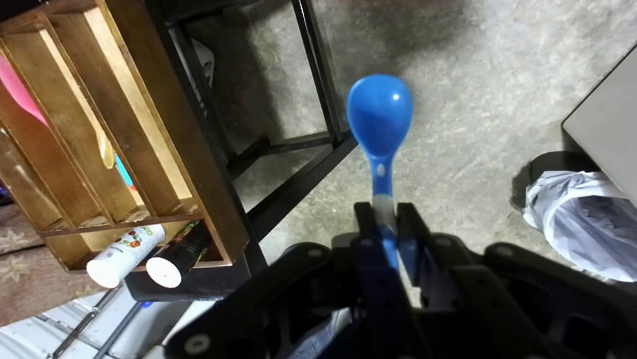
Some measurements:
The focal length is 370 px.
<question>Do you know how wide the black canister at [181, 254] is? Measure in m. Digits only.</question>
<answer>0.038</answer>
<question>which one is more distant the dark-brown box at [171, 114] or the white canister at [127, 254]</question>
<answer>white canister</answer>
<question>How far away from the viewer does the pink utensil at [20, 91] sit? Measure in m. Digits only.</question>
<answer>0.416</answer>
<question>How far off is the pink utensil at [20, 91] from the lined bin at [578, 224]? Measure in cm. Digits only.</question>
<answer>104.5</answer>
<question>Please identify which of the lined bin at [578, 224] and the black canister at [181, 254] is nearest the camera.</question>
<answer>black canister</answer>
